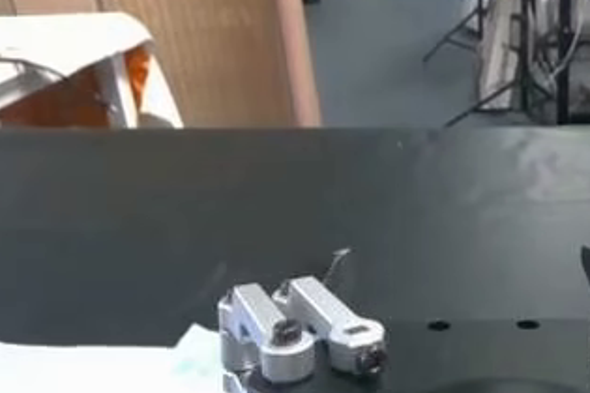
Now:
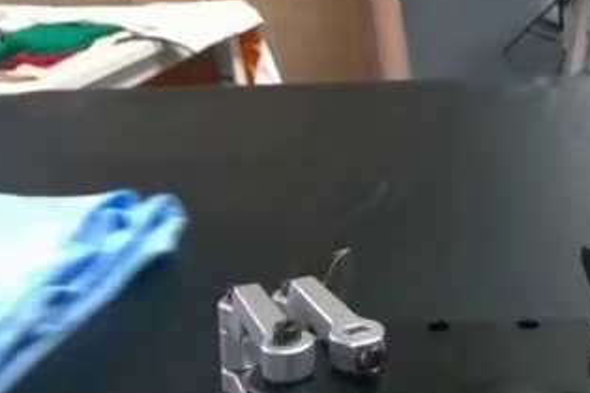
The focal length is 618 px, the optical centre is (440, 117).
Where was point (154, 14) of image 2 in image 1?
[17, 30]
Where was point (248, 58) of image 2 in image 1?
[135, 77]
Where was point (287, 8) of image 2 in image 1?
[188, 16]
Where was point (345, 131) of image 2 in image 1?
[194, 196]
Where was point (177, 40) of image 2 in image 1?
[41, 62]
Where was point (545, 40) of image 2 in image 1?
[465, 49]
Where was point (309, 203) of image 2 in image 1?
[130, 295]
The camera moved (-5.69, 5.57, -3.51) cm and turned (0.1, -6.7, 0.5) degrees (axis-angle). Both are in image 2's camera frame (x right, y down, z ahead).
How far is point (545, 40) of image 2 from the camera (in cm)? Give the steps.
Same point in image 1: (465, 49)
Lens distortion: small
Without the rotation = (465, 49) rotated by (-0.1, 6.7, -0.5) degrees = (537, 49)
Shift in y = 49 - 40 = 9 px, too small to triangulate
Depth ~ 365.9 cm
